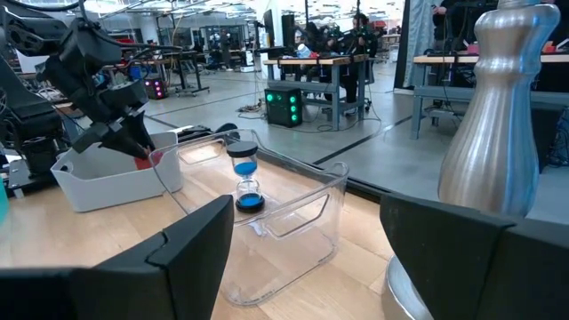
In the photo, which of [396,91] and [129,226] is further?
[396,91]

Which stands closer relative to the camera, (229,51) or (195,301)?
(195,301)

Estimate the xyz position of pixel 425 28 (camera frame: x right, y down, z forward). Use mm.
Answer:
(2225, -2040, 4495)

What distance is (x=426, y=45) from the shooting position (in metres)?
4.547

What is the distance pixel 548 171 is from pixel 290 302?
2.759m

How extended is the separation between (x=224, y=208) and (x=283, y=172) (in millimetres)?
480

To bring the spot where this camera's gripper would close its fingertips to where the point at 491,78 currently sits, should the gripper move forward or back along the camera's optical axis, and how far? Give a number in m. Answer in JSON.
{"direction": "forward", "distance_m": 0.066}

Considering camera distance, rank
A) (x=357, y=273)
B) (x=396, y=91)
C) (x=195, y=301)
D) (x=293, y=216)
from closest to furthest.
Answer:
(x=195, y=301), (x=357, y=273), (x=293, y=216), (x=396, y=91)

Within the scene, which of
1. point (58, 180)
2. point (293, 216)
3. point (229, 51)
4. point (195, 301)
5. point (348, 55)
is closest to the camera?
point (195, 301)

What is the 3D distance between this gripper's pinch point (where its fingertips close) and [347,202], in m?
0.356

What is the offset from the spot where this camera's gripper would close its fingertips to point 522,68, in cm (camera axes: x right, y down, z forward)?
(12.9, -7.1, 5.7)

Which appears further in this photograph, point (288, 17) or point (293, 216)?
point (288, 17)

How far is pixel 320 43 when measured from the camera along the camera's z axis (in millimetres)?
3475

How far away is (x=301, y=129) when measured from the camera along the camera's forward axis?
3.553 meters

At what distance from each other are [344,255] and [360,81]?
11.448 ft

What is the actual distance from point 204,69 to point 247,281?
216.47 inches

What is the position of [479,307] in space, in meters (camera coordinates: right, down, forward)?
(0.042, 0.032, 0.062)

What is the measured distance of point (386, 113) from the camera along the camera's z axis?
398.9 centimetres

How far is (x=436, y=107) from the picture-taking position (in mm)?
3149

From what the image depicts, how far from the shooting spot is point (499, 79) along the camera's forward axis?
0.567 ft

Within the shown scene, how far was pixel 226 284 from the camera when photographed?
31.5cm

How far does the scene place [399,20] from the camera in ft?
16.444

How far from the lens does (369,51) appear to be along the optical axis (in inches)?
139.94

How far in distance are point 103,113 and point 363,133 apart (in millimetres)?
3044

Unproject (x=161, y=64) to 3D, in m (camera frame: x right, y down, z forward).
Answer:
(-2.034, -1.571, 4.779)

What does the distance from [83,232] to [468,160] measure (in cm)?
49.8

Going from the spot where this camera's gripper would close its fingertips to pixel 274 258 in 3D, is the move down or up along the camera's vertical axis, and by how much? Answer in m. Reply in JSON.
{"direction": "down", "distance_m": 0.101}
